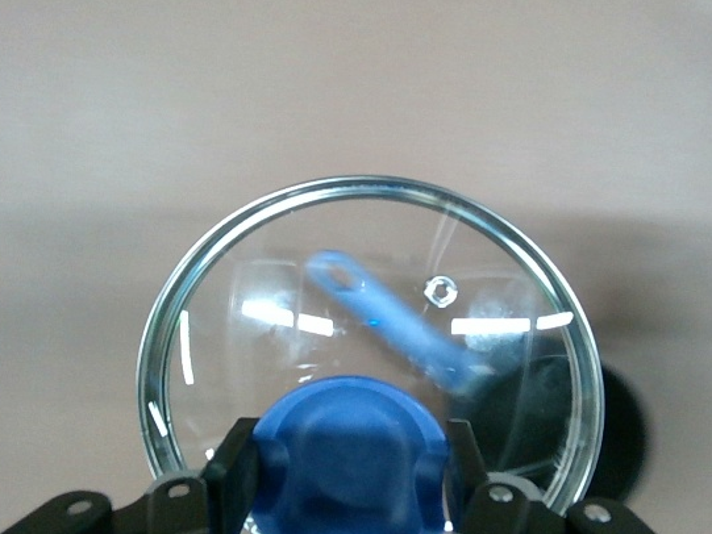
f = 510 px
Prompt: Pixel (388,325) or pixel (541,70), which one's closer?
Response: Pixel (388,325)

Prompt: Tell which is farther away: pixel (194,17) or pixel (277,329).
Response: Pixel (194,17)

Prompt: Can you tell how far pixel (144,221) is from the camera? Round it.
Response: Around 48 cm

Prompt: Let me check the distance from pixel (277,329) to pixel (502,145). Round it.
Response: Around 35 cm

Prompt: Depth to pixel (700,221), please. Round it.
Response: Around 48 cm

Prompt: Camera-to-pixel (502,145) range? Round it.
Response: Around 47 cm

